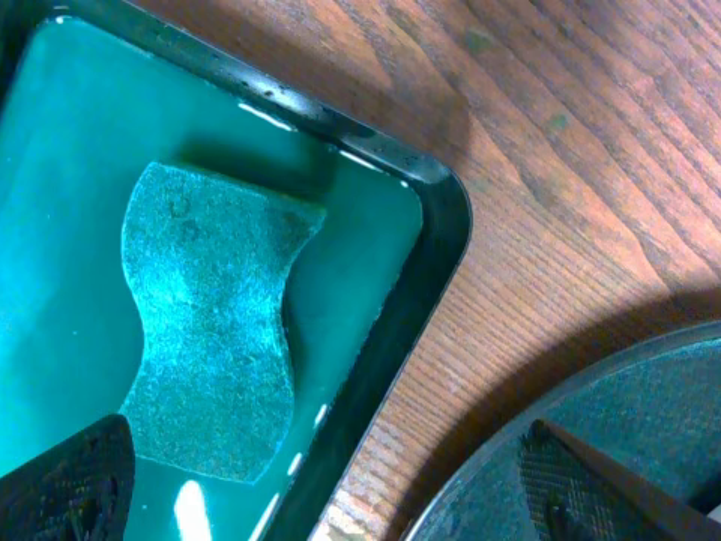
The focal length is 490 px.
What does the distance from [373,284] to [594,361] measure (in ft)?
0.366

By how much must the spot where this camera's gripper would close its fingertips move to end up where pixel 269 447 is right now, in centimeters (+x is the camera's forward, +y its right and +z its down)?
(9.5, -2.9, 3.6)

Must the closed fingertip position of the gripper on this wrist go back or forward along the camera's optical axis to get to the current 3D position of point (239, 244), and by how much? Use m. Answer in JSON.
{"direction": "forward", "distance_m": 0.080}

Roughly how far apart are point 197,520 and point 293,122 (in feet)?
0.595

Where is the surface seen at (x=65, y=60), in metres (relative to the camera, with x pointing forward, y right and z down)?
(0.179, -0.114, -0.081)

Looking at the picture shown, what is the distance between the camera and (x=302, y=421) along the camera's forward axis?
0.216 meters

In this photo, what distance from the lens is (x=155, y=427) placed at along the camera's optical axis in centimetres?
18.4

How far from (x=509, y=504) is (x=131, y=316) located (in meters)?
0.192

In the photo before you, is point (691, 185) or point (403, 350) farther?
point (691, 185)

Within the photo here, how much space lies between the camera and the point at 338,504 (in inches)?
8.99

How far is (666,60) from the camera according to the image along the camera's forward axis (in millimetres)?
215

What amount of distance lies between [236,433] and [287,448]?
0.121 feet

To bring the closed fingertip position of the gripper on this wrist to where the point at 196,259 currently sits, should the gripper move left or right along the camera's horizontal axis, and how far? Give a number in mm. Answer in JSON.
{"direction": "left", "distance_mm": 52}

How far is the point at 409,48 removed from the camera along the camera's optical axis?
20.0 cm

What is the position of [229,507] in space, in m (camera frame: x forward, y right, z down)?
(0.218, -0.060, 0.108)

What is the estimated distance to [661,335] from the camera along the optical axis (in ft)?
0.713

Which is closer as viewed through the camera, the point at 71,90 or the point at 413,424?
the point at 71,90

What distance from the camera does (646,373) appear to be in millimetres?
225

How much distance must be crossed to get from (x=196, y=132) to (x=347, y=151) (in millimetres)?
61

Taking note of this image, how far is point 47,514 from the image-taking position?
0.065 meters

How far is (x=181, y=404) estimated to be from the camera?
18.3 cm

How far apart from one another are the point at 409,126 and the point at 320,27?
5.3cm

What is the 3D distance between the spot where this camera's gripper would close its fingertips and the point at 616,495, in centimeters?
5.0

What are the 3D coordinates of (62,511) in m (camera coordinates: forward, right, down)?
(0.069, -0.044, 0.036)
